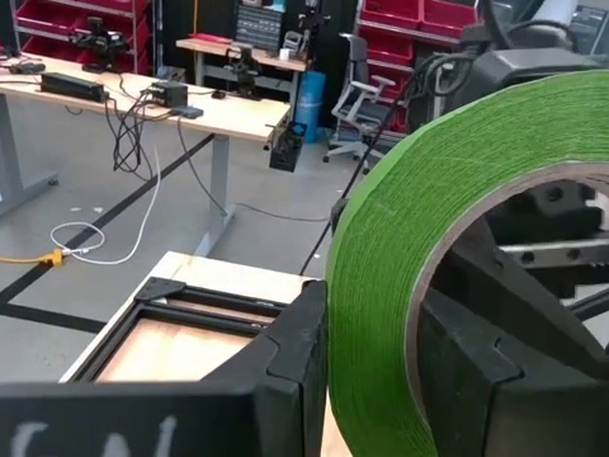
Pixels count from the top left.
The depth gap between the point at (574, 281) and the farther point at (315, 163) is 371 centimetres.
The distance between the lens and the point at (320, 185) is 342 centimetres.
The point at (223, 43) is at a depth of 361 centimetres.
